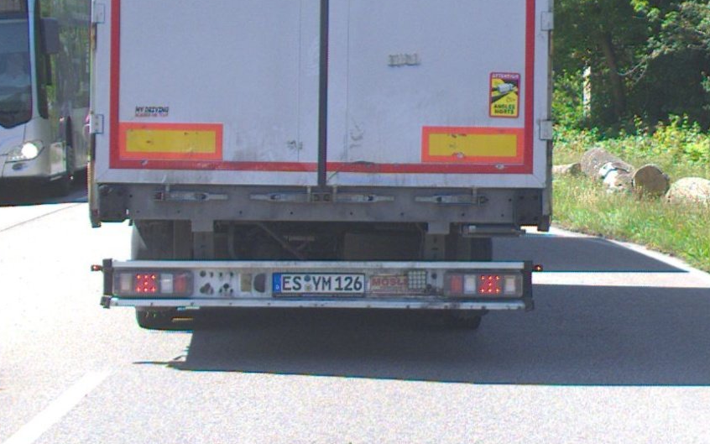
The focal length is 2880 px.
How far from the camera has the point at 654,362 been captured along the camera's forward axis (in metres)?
16.7

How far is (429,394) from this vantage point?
1507cm

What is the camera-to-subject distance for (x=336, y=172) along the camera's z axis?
1539 cm

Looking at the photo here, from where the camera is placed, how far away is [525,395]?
49.2 ft

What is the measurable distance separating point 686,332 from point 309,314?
3644mm

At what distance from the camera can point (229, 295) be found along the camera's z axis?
1575 centimetres

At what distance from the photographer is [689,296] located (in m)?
21.9

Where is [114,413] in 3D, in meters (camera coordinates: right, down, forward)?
(-1.14, 0.90, 13.76)

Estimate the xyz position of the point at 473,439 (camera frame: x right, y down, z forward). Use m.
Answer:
(0.53, 0.97, 12.90)

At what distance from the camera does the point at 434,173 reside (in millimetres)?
15400

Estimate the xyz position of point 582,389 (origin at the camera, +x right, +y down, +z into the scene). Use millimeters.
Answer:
(1206, 887, 15246)

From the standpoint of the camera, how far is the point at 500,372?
631 inches

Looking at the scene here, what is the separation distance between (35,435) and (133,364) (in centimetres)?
315

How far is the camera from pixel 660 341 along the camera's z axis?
18.1 metres

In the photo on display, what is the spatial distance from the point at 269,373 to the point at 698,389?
2.34 m
